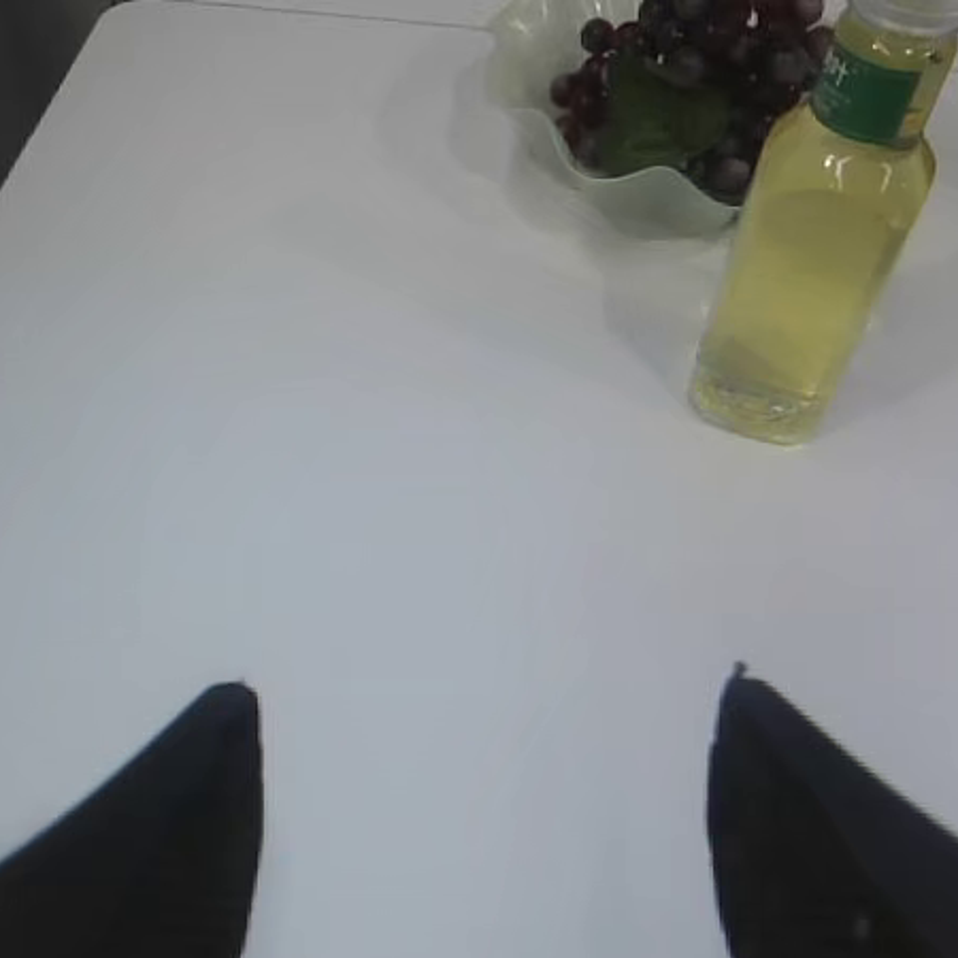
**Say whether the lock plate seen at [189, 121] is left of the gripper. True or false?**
I don't see the lock plate anywhere in the frame.

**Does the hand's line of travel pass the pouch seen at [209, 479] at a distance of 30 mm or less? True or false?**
This photo doesn't show any pouch.

